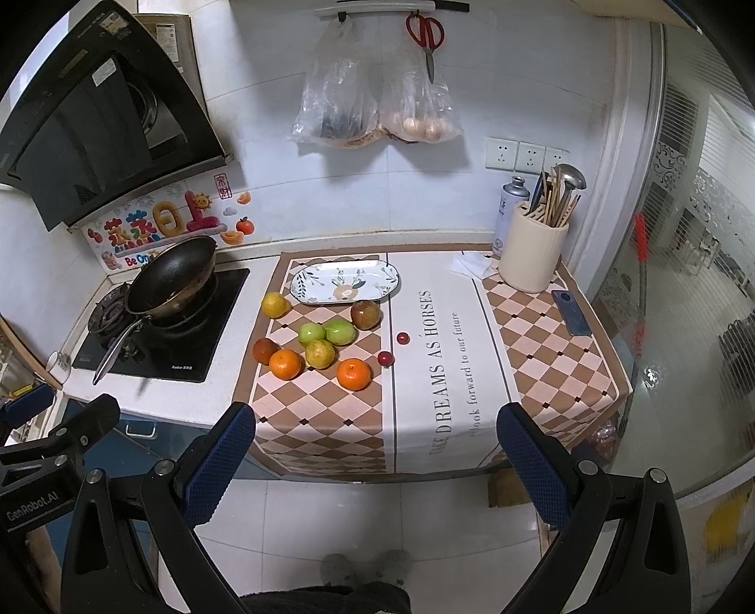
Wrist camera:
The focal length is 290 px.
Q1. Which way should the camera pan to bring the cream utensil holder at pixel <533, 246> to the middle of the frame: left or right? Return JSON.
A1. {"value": "right"}

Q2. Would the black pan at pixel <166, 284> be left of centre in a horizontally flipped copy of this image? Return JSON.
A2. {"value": "no"}

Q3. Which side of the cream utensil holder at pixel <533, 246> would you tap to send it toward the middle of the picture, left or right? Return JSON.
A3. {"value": "right"}

